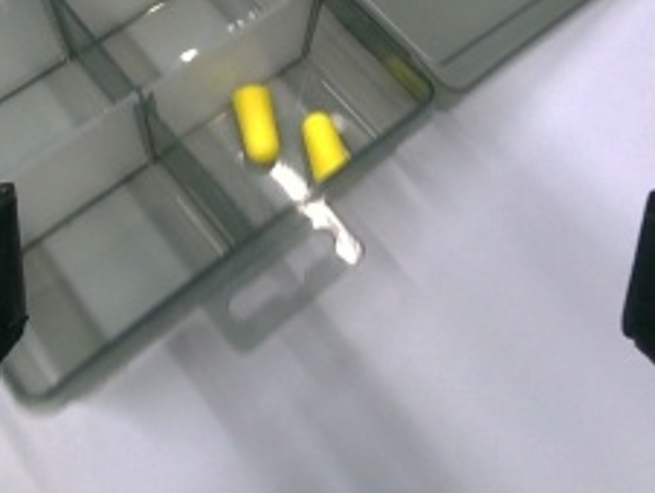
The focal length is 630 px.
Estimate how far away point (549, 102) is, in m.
0.222
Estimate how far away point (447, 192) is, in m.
0.207
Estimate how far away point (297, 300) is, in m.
0.156
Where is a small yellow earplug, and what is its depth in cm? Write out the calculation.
Pixel: (250, 100)
Edge pixels: (248, 85), (264, 164)
Size in the image = sqrt((264 - 248)^2 + (164 - 85)^2) = 81 px
Real size: about 2.6 cm
Depth = focal length * real size / size in the image = 630 * 2.6 / 81 = 20.2 cm
